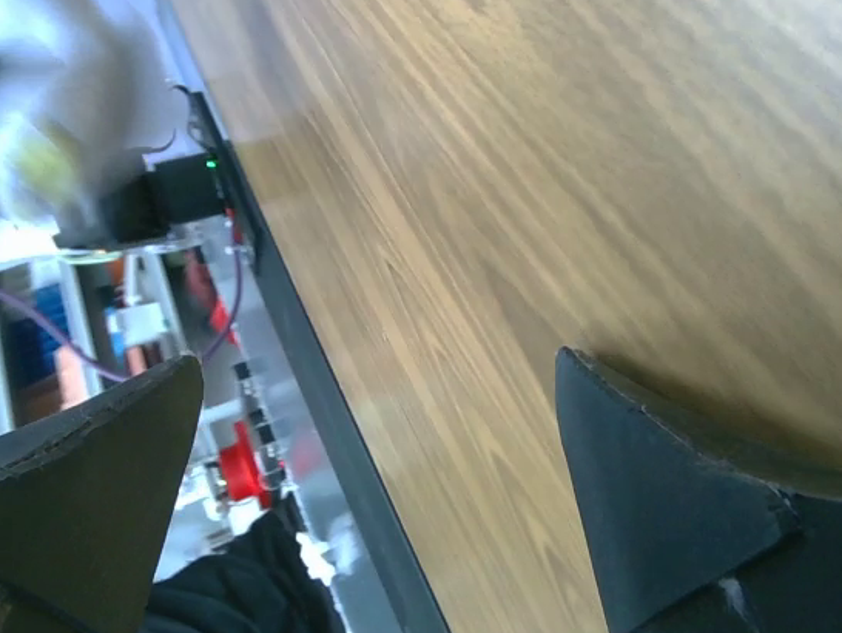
Q: Going 37 cm along the direction the fingers point: short of the held roll @ (40, 82) still?
A: no
Q: If the gripper were to line up with the held roll @ (40, 82), would it shift left or right?
A: left
